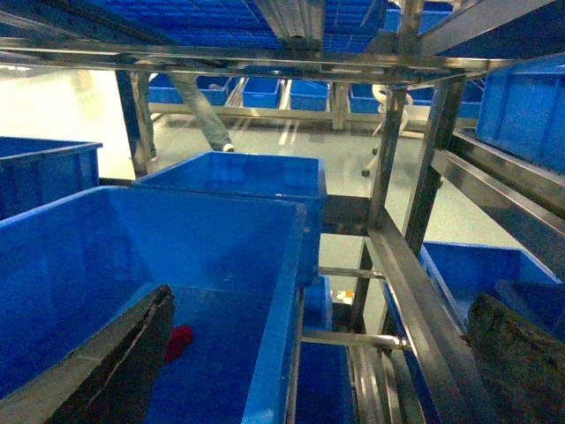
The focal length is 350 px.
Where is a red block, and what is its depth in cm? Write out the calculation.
Position in the image: (178, 343)
Edge pixels: (176, 357), (184, 325)
Size in pixels = sqrt((184 - 176)^2 + (357 - 325)^2) = 33 px
True size: about 3.9 cm
Distance = focal length * true size / size in pixels = 350 * 3.9 / 33 = 41.4 cm
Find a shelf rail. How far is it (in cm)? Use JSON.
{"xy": [415, 292], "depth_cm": 63.7}
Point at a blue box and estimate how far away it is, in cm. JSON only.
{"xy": [282, 292], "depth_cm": 28.7}
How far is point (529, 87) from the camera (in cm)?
69.6
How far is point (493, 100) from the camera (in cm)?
84.0
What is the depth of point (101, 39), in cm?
41.7
